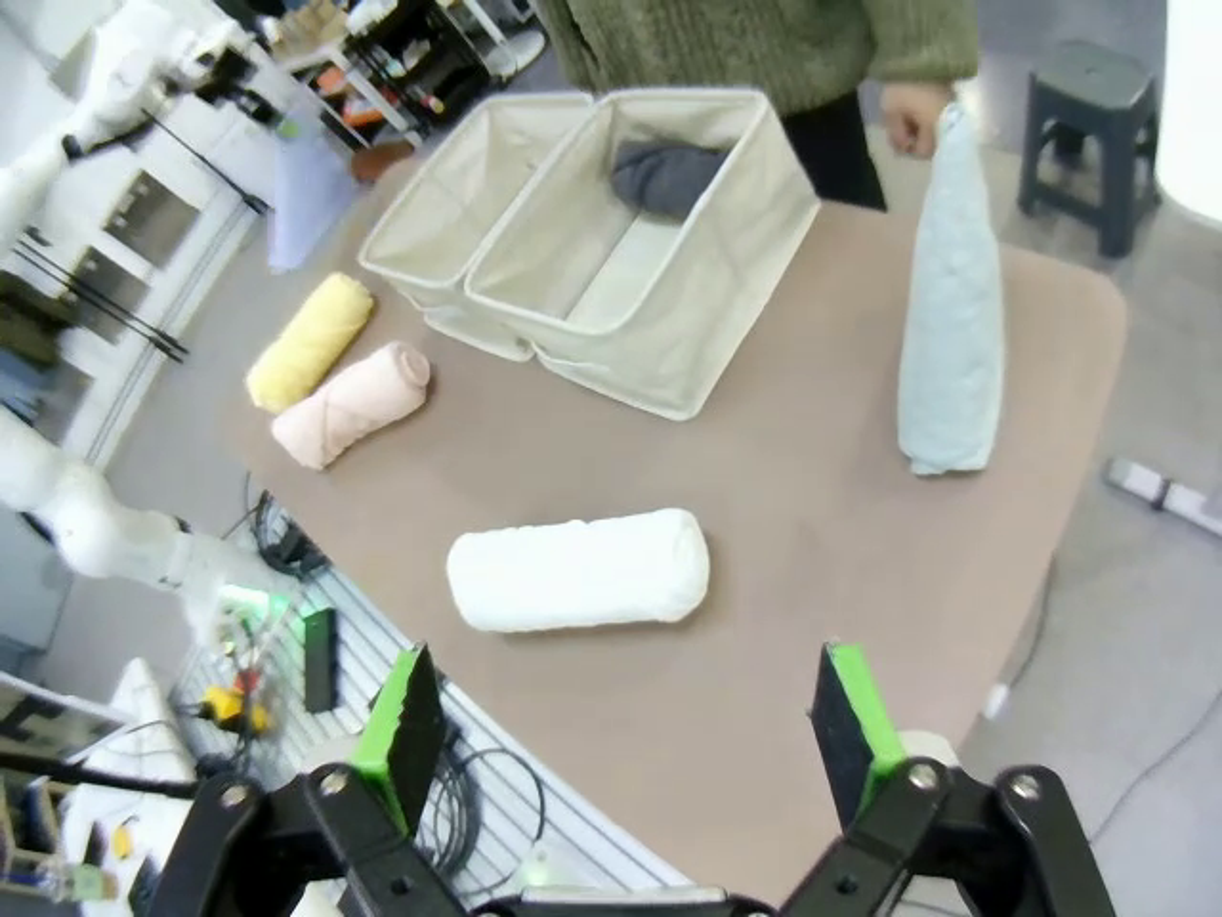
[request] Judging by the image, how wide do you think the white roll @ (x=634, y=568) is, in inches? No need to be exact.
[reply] 3 in
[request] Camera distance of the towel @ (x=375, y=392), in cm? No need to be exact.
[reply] 77 cm
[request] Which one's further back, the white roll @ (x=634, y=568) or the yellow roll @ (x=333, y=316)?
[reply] the yellow roll
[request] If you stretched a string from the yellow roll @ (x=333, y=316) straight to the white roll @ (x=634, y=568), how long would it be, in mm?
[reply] 640 mm
